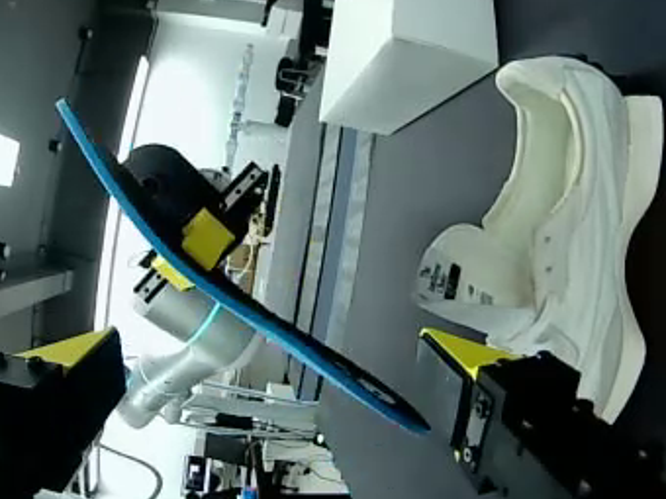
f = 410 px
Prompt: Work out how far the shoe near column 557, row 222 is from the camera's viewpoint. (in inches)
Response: 7.9 inches

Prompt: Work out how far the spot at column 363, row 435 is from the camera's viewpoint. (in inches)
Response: 27.2 inches

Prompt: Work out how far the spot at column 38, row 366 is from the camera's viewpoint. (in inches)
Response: 2.7 inches

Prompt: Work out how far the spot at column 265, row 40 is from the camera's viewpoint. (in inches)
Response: 168.2 inches

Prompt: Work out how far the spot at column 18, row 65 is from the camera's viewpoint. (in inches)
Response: 108.2 inches

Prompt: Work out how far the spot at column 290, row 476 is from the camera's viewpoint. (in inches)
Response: 161.6 inches

